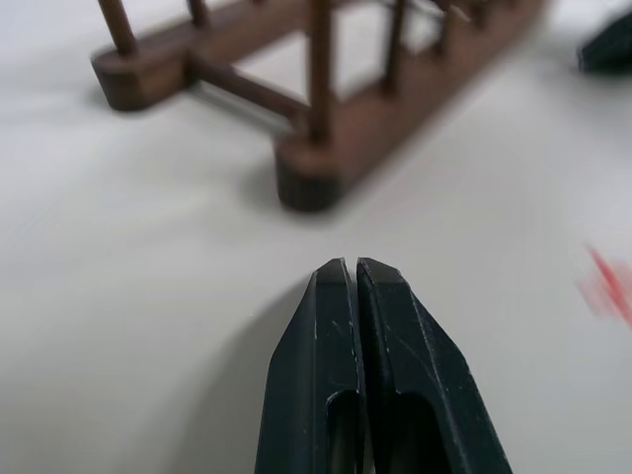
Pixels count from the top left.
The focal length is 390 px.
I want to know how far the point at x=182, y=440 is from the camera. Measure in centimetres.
8.1
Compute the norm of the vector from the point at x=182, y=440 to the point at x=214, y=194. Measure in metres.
0.075
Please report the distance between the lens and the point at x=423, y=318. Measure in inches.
2.8
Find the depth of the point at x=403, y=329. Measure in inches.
2.6
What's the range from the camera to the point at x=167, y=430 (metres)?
0.083
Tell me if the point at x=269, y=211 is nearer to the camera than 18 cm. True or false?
true
